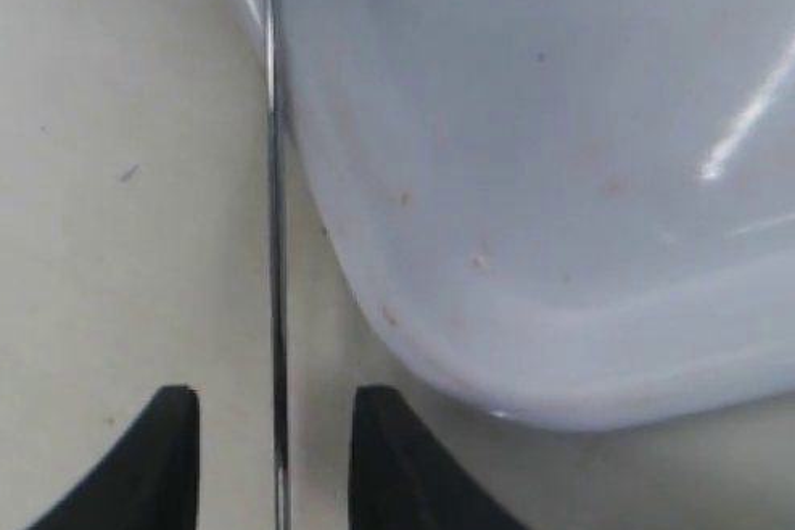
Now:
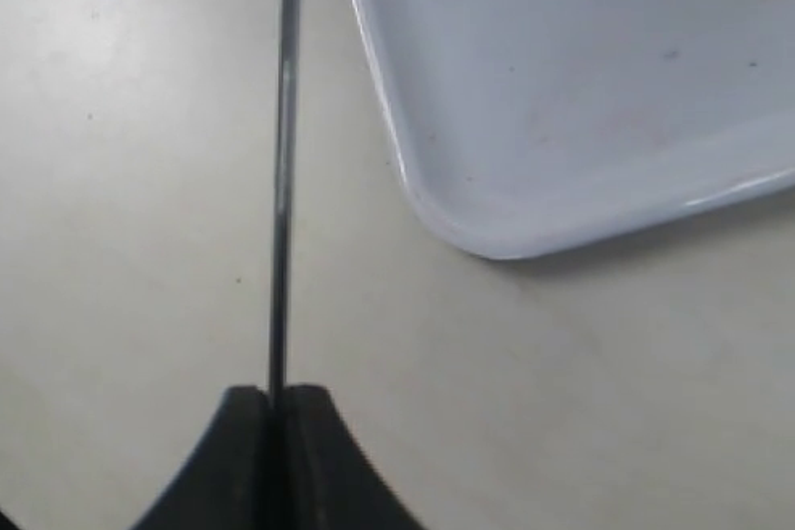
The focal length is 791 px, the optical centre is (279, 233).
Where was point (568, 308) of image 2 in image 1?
[674, 480]
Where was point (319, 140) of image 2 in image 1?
[198, 190]
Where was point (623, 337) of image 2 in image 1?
[773, 529]
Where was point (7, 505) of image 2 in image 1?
out of view
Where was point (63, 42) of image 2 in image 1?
out of view
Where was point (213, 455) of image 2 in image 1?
on the gripper
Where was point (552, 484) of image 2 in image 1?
out of view
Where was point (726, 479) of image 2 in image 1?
out of view
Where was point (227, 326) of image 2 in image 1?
hidden
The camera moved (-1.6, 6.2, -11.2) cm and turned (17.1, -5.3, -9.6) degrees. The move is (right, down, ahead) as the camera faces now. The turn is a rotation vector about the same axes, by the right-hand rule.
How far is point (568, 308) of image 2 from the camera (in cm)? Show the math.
Same point in image 1: (674, 480)
Lens distortion: small
With the camera's turn undone = (674, 480) rotated by (-17.1, 5.3, 9.6) degrees = (771, 890)
Shift in y = 890 - 308 = 582 px
Pixels from centre = 890 - 233 = 657 px
Depth = (focal length * move down - pixels from centre * move ahead) / shift = (791 * 6.2 - 657 * (-11.2)) / 582 = (4904.2 - (-7358.4)) / 582 = 12262.6 / 582 = 21.1 cm
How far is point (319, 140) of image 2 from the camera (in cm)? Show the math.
Same point in image 1: (198, 190)
Lens distortion: small
With the camera's turn undone = (198, 190) rotated by (-17.1, 5.3, 9.6) degrees = (259, 421)
Shift in y = 421 - 140 = 281 px
Pixels from centre = 421 - 233 = 188 px
Depth = (focal length * move down - pixels from centre * move ahead) / shift = (791 * 6.2 - 188 * (-11.2)) / 281 = (4904.2 - (-2105.6)) / 281 = 7009.8 / 281 = 24.9 cm
